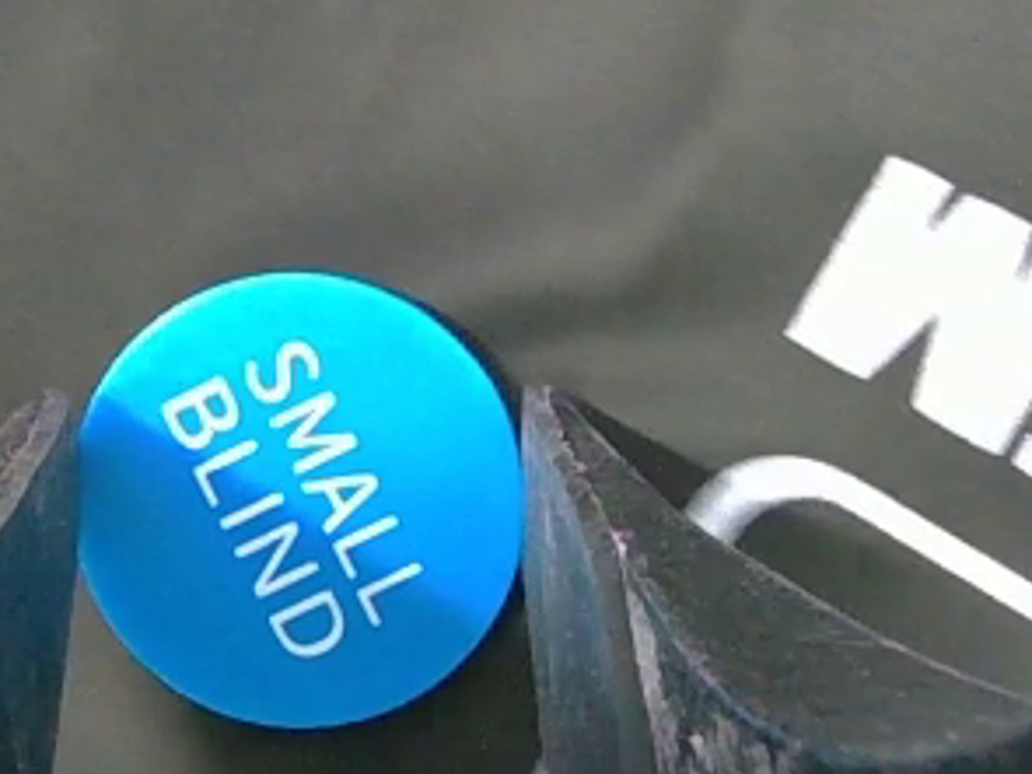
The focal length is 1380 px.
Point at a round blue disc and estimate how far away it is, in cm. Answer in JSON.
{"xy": [302, 488], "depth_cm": 14.3}
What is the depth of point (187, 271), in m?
0.170
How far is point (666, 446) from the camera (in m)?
0.147
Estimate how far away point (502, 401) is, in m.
0.154
